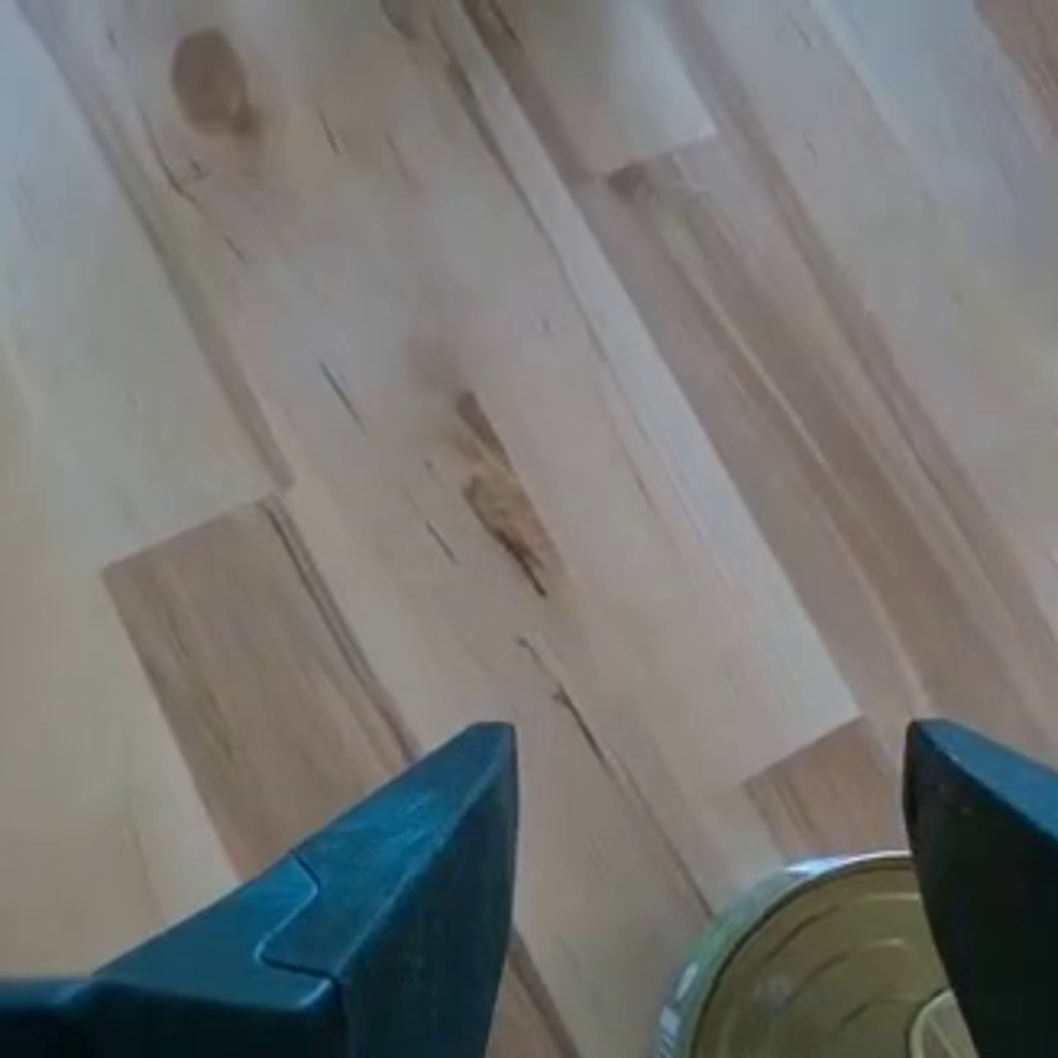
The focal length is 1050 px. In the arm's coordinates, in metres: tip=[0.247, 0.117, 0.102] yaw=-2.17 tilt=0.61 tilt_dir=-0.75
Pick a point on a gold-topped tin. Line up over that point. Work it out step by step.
Gold-topped tin: at (849, 1020)
Going straight down, the gripper lands at: (620, 806)
Gap right in the image ~ 0.038 m
Gap up in the image ~ -0.037 m
Image right, in the arm's axes = (cos(yaw), sin(yaw)) = (cos(-2.17), sin(-2.17)) = (-0.564, -0.826)
Image up, in the arm's axes = (-sin(yaw), cos(yaw)) = (0.826, -0.564)
Move = gap right * image right + gap up * image up = 0.038 * (-0.564, -0.826) + (-0.037) * (0.826, -0.564) = (-0.052, -0.011) m
New position = tip + move = (0.247, 0.117) + (-0.052, -0.011) = (0.195, 0.106) m
Length of the move = sqrt((-0.052)**2 + (-0.011)**2) = 0.053 m
Lined up already (within 0.02 m)? 0.053 >= 0.02, so no
